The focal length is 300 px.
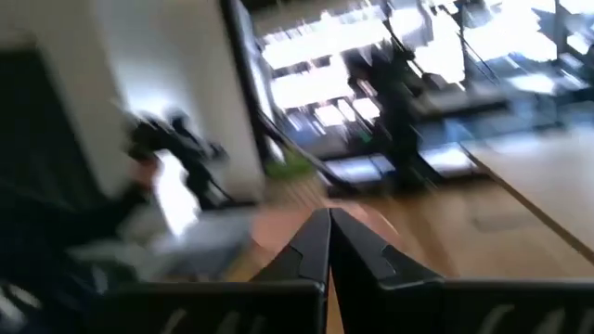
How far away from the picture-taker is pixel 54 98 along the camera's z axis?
7.094 ft

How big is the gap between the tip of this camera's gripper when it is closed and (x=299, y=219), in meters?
0.44

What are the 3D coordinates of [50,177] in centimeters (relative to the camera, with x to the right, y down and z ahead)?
(-184.7, 7.4, 218.9)

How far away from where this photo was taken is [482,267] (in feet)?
1.40

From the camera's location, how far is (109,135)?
2.34 m

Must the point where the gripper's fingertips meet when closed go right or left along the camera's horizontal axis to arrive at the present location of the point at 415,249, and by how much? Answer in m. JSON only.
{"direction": "right", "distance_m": 0.180}

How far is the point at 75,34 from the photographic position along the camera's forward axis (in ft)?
7.12

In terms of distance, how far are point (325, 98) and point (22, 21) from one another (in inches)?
92.58

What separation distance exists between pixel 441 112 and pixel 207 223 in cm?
81.0

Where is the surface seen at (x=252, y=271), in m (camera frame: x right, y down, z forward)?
(-0.089, 0.191, 0.552)

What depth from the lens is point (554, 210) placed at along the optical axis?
0.934 feet

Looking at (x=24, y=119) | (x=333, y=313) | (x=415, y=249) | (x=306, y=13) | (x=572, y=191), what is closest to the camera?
(x=572, y=191)

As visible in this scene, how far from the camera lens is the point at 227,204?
901mm

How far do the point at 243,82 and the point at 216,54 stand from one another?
215.0 cm

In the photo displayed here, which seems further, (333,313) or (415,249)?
(415,249)

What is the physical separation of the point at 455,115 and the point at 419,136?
1.045 ft

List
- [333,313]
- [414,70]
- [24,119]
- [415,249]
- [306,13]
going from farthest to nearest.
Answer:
[306,13] > [24,119] > [414,70] > [415,249] > [333,313]

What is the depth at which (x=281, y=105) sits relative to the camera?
121.92 inches

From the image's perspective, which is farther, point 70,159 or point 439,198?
point 70,159

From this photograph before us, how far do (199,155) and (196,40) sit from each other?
2207 millimetres

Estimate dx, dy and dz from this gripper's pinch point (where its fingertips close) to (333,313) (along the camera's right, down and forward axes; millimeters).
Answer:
(34, 182, 304)

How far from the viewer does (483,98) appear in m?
1.00

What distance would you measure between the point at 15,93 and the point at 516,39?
3.51 m

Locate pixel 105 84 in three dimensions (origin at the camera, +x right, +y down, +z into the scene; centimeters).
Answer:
(-150.2, -63.5, 228.3)

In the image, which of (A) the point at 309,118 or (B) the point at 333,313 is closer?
(B) the point at 333,313

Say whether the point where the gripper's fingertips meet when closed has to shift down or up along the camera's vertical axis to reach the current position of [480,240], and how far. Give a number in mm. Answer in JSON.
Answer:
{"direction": "down", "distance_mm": 100}

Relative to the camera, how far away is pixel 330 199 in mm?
781
